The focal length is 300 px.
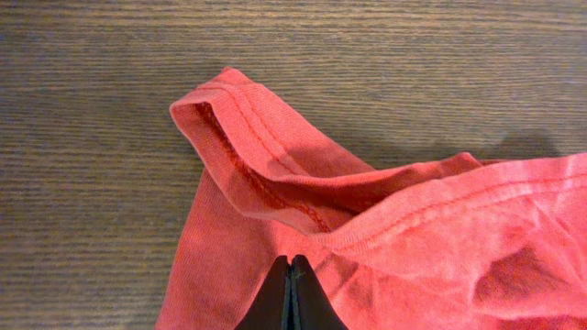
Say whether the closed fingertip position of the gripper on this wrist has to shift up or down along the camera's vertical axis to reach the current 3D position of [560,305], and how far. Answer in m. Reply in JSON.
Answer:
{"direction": "down", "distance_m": 0.020}

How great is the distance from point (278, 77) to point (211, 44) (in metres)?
0.031

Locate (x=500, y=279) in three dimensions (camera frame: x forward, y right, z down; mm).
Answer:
(114, 80, 44)

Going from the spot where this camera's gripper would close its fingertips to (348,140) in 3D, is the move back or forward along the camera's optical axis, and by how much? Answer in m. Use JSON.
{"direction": "forward", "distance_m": 0.028}

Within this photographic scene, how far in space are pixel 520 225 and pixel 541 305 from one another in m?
0.031

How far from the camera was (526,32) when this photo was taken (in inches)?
5.44

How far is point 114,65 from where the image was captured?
0.393ft

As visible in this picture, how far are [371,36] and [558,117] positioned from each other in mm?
93

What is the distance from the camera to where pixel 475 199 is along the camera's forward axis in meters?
0.111

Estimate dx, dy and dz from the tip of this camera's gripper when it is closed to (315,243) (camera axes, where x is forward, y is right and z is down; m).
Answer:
(0.016, 0.009, -0.005)

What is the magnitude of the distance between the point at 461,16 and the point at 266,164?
0.115 meters

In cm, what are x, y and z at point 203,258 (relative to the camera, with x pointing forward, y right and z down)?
(11.0, -3.4, 3.4)

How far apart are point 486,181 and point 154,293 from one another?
5.21 inches

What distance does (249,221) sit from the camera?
4.40 inches

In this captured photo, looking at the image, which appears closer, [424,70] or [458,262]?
[458,262]

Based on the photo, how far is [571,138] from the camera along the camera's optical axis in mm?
133

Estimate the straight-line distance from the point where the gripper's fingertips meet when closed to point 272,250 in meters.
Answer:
0.017

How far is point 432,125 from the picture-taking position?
12.8 centimetres

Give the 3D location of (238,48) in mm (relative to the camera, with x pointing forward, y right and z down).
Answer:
(125, -24, -50)

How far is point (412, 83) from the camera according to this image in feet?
0.425

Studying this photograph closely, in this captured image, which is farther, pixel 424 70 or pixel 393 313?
pixel 424 70

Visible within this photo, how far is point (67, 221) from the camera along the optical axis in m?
0.110

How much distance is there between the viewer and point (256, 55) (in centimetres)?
12.5

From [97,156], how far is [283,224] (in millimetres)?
77
